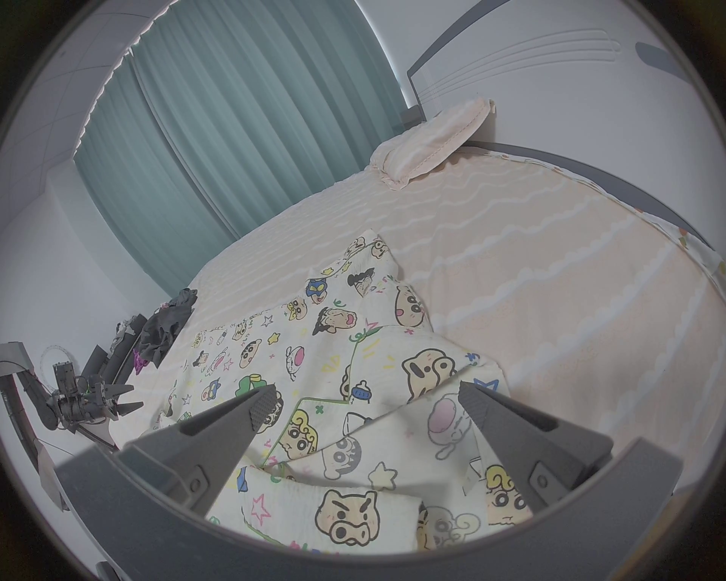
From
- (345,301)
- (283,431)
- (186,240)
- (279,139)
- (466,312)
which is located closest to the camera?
(283,431)

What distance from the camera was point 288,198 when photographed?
141.8cm

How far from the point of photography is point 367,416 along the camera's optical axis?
0.137m

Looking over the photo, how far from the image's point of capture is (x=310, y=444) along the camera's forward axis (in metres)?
0.142

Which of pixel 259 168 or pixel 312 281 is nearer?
pixel 312 281

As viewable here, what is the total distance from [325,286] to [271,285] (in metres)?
0.193

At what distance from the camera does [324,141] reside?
118.6 centimetres

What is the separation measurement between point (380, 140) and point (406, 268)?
4.860ft

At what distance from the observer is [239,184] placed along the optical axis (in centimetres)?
128.8

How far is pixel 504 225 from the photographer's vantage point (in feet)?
0.769

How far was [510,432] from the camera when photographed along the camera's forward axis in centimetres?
5.0

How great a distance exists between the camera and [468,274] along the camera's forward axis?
0.209m

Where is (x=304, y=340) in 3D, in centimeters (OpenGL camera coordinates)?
(-7.8, -6.7, -25.3)

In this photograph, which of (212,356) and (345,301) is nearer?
(345,301)

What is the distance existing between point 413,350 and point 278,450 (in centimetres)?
15.3

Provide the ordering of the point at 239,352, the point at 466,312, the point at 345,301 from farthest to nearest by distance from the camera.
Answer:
the point at 239,352
the point at 345,301
the point at 466,312

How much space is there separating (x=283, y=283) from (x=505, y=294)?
393 millimetres

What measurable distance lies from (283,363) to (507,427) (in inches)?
9.87

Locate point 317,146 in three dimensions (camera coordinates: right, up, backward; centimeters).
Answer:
(-32.7, 104.3, -120.4)

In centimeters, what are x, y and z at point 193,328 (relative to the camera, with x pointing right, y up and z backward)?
(-54.3, -11.9, -49.9)

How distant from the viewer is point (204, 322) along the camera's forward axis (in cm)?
48.0

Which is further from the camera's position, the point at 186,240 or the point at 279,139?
the point at 186,240

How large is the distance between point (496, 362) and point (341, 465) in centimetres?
15.3
